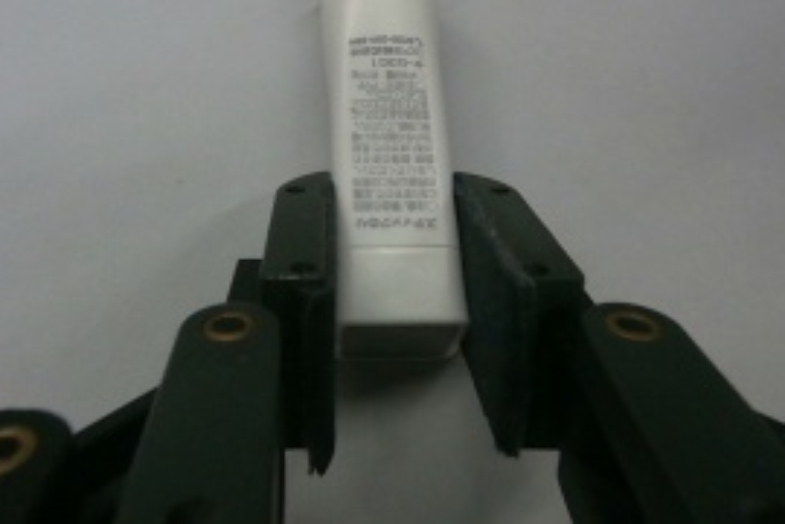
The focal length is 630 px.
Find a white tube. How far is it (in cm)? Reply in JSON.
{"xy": [391, 126], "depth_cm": 9.1}
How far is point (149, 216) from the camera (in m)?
0.122
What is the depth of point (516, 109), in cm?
13.8
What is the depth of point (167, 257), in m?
0.117
